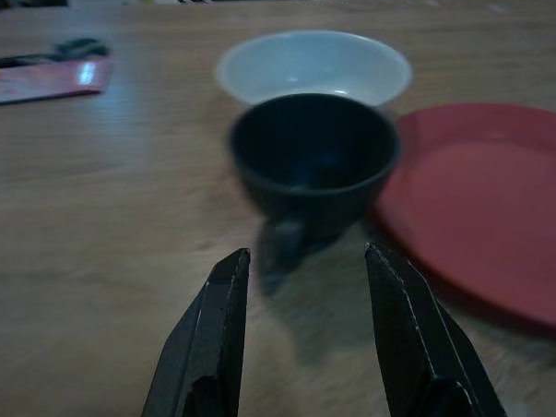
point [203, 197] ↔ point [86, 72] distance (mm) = 261
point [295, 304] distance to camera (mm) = 197
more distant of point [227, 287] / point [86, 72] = point [86, 72]
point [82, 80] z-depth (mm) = 400
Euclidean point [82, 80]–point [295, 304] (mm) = 349
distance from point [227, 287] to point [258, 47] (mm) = 320
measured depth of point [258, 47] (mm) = 357
